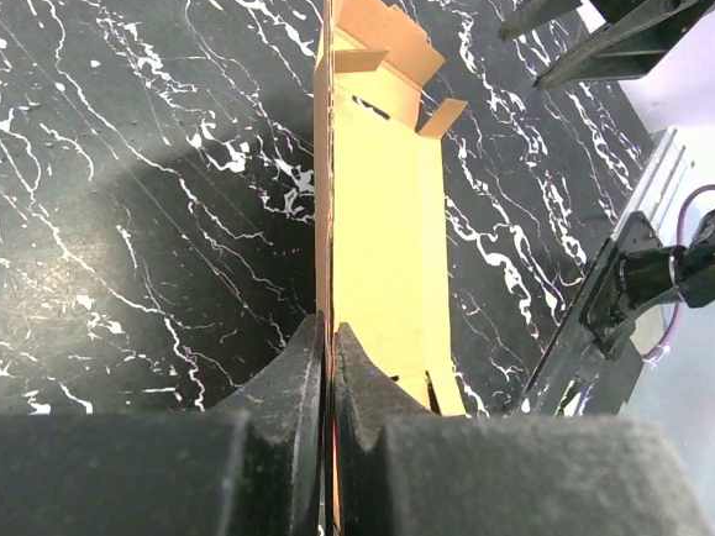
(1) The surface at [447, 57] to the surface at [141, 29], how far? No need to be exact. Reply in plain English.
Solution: Just about 0.28 m.
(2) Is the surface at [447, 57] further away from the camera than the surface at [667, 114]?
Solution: No
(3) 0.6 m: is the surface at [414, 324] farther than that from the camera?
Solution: No
